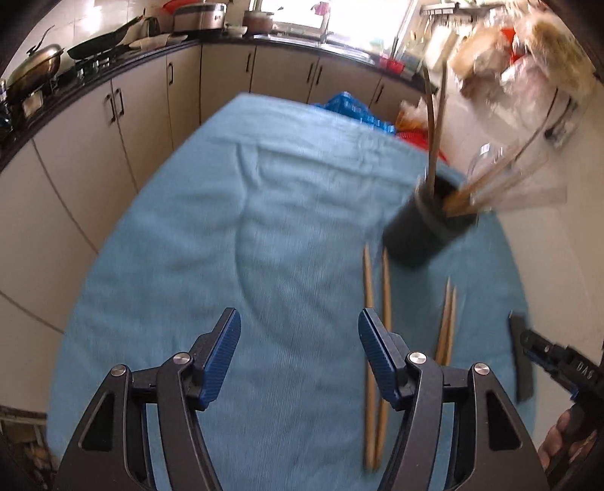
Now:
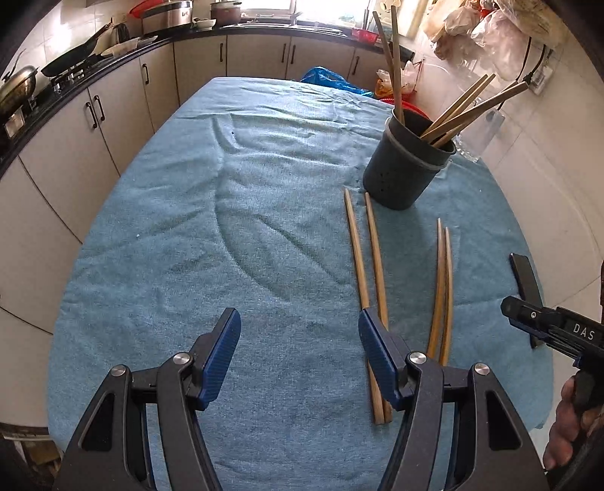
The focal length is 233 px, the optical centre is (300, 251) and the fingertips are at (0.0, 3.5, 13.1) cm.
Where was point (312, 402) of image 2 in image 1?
[312, 449]
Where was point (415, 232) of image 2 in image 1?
[424, 297]
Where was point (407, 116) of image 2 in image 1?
[436, 178]
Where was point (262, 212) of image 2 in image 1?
[283, 263]
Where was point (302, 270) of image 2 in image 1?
[317, 330]
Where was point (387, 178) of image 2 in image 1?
[407, 238]
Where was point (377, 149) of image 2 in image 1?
[401, 208]
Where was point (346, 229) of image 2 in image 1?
[361, 288]
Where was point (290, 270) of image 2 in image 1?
[305, 329]
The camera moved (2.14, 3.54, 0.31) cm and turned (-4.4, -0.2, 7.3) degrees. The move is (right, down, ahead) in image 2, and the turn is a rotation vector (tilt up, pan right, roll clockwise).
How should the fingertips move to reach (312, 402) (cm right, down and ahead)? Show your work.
In image 1: (312, 449)
Lens distortion: too large to triangulate
Depth ≈ 14.5 cm
Right of the camera ≈ 0.9 cm
Down from the camera ≈ 11.1 cm
From the fingertips = (right, down, depth) - fingertips = (0.9, 11.1, 14.5) - (0.0, 3.5, 13.1) = (0.9, 7.6, 1.4) cm
Would closing now pinch that exact spot? no
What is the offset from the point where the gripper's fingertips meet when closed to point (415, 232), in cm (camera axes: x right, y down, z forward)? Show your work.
In image 1: (424, 297)
Lens distortion: too large to triangulate
Depth ≈ 24.9 cm
Right of the camera ≈ 13.5 cm
Down from the camera ≈ -2.3 cm
From the fingertips = (right, down, depth) - fingertips = (13.5, -2.3, 24.9) - (0.0, 3.5, 13.1) = (13.5, -5.8, 11.8) cm
Would closing now pinch that exact spot? no
